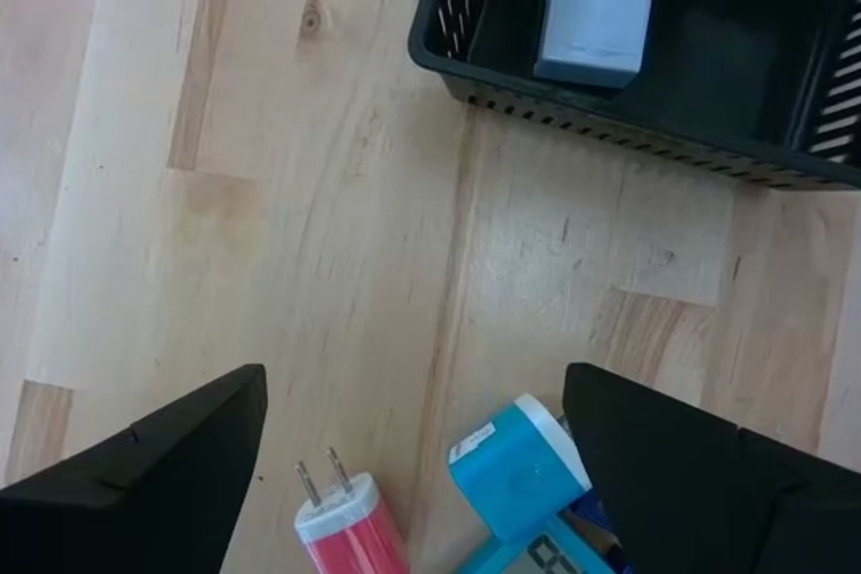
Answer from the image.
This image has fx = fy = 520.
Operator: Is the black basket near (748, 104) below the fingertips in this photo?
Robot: no
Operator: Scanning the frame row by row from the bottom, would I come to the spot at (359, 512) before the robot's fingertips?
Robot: yes
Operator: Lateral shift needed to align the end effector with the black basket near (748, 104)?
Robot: 130 mm to the right
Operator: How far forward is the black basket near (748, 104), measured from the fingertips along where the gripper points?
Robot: 107 mm
